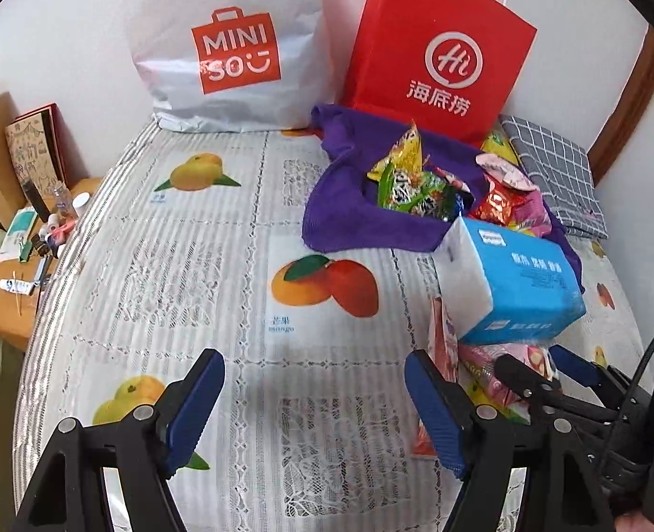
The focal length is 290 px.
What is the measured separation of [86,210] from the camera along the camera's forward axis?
0.212 metres

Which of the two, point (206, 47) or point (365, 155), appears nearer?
point (206, 47)

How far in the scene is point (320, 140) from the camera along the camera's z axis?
344 mm

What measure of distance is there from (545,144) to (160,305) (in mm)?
680

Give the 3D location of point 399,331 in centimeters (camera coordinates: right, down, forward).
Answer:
(5.4, 4.8, 20.9)

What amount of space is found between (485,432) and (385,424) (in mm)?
115

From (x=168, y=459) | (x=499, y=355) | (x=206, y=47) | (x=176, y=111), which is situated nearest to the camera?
(x=168, y=459)

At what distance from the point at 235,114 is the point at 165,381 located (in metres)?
0.302

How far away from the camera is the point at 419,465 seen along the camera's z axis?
146 mm

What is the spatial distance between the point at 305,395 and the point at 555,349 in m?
0.214

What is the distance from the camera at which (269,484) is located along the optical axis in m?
0.127

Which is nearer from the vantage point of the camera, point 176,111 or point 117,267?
point 117,267

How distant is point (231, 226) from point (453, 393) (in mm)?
209

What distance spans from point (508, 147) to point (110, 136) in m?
0.739

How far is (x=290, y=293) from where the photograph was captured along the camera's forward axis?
20.7 cm

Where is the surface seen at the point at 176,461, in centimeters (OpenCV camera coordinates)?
(-4.0, 5.3, 5.8)

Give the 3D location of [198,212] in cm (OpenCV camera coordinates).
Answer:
(-11.3, -4.8, 23.7)

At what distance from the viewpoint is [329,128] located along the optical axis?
1.054ft

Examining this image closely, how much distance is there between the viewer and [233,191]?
0.260 metres

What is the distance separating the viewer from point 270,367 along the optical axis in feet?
0.565

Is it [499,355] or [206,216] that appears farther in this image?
[206,216]

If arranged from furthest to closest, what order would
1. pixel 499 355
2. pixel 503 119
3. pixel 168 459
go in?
pixel 503 119, pixel 499 355, pixel 168 459

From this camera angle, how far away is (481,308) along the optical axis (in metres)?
0.183
